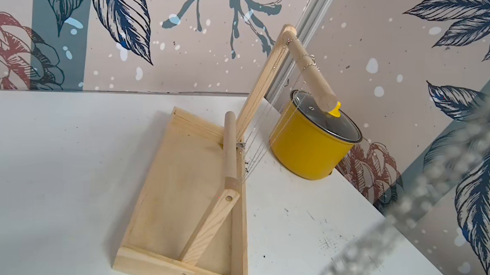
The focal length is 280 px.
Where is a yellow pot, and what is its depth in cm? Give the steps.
Location: (311, 139)
Opposite edges: (279, 120), (343, 157)
Size in the image = sqrt((343 - 279)**2 + (157 - 120)**2) = 74 px
Actual size ~ 14.7 cm
Depth = focal length * actual size / size in the image = 280 * 14.7 / 74 = 55.6 cm
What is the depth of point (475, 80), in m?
0.545
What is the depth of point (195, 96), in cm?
69.1
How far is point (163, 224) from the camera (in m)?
0.380
